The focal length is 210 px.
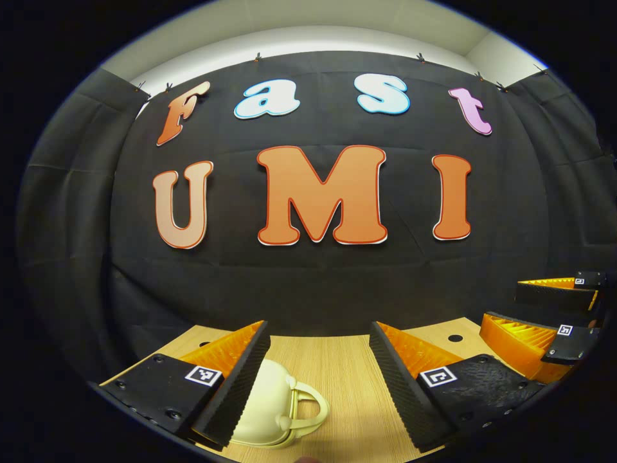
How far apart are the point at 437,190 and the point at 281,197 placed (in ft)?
1.67

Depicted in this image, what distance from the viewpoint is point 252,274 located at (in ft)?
2.17

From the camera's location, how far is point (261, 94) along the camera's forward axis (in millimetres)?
580

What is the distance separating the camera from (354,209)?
0.60m

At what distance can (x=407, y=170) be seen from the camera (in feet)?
1.88

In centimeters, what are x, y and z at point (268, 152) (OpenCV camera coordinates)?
(-12.8, -28.1, 59.2)

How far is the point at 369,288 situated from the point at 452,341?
0.40 meters

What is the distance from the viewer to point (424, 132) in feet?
1.82

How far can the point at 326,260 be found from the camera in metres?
0.63

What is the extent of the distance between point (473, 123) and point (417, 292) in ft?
2.61

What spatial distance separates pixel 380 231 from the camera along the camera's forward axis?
1.966 ft

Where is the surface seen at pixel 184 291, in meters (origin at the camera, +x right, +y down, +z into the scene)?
(-0.497, 0.264, 0.677)

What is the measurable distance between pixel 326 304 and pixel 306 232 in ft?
0.95

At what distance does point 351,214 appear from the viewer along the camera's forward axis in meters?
0.60

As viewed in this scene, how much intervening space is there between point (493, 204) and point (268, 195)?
0.83 m

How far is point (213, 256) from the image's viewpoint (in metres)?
0.65

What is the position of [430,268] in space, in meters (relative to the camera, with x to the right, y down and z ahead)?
(0.428, 0.147, 0.624)

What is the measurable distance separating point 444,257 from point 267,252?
1.983ft
